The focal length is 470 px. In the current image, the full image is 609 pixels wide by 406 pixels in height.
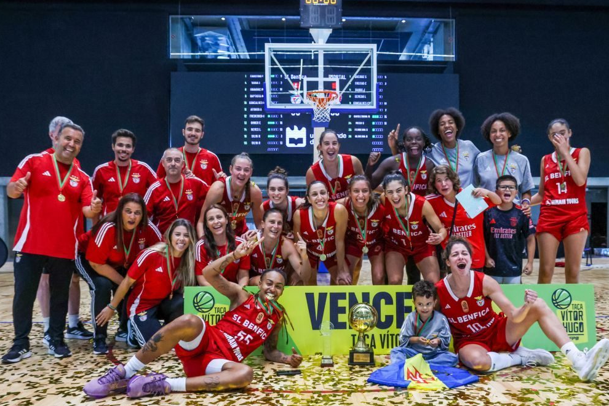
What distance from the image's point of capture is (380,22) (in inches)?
398

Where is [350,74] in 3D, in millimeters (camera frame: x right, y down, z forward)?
(894, -2468, 9062)

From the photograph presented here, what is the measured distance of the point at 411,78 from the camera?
9.47 m

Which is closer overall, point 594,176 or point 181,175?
point 181,175

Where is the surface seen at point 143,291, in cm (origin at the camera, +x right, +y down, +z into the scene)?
(-118, 65, 347)

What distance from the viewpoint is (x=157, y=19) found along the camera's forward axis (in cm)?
992

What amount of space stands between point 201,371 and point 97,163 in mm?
8272

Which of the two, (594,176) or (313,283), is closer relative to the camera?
(313,283)

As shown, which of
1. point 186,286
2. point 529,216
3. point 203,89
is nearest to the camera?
point 186,286

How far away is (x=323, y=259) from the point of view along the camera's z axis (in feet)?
12.9

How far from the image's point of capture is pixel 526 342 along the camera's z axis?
346cm

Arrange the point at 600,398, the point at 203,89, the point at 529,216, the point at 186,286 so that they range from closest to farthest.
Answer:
the point at 600,398 < the point at 186,286 < the point at 529,216 < the point at 203,89

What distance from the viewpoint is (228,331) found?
299 centimetres

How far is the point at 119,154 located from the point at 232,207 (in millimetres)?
1109

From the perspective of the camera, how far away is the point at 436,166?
4.15 m

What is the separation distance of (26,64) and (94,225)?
26.2 ft

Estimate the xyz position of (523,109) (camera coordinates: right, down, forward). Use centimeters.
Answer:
(474, -203, 1017)

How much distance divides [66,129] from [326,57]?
6467 mm

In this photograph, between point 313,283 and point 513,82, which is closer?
point 313,283

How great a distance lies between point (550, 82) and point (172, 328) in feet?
33.5

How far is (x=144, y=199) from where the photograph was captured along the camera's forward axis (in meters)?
4.22

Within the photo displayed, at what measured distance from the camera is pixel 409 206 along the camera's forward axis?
151 inches

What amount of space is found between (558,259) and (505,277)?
8.28 metres
